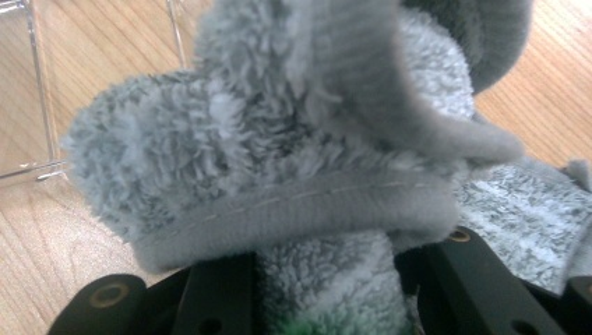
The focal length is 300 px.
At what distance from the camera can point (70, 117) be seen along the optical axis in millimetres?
118

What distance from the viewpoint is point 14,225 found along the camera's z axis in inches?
4.43

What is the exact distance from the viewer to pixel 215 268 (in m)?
0.064

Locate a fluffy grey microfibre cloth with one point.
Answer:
[279,159]

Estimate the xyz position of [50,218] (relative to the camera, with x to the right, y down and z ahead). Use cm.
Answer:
(-9.2, 1.9, 11.3)

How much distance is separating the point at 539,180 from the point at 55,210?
170mm

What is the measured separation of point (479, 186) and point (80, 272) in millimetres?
143

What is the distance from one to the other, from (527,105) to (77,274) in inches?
7.30

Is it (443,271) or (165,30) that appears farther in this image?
(165,30)

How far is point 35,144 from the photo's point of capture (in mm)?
117

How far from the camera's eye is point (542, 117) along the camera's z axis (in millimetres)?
121

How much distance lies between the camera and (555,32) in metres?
0.126

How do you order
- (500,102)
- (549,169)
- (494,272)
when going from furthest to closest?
(500,102) > (549,169) > (494,272)

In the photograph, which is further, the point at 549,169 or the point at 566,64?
the point at 566,64

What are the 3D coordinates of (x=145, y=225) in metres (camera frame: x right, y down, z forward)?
(-0.034, 0.013, 0.069)

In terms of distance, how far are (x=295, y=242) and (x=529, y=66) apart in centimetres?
12.7

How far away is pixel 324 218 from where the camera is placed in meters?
0.063

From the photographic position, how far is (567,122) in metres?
0.121
